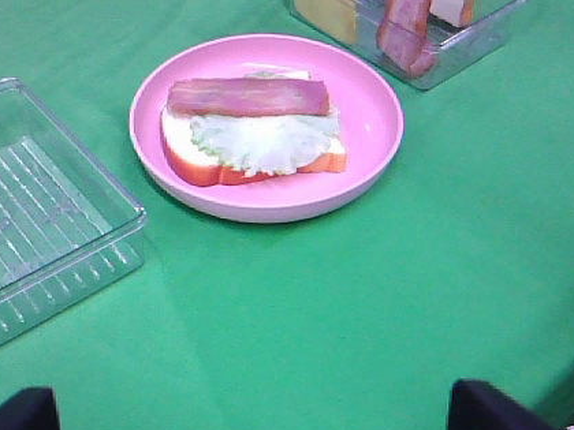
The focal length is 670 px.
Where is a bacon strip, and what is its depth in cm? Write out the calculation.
Location: (242, 96)
Opposite edges: (168, 96), (327, 96)
Apparent size = 327 - 168 = 159 px
Physical size ≈ 12.6 cm
Depth = focal length × physical size / apparent size = 670 × 12.6 / 159 = 53.1 cm
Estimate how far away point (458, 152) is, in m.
0.54
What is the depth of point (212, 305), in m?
0.44
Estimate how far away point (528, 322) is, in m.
0.43
